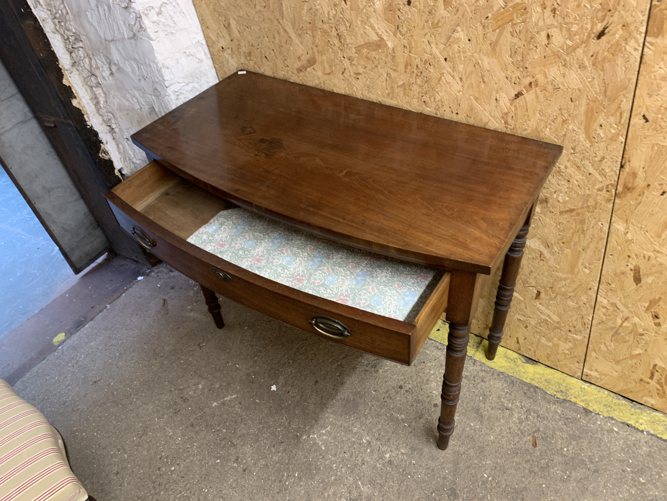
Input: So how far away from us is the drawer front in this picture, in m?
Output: 1.64 metres
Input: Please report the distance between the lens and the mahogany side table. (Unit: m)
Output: 1.71 metres
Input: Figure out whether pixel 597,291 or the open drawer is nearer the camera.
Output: the open drawer
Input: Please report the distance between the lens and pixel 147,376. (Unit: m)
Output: 2.45 metres
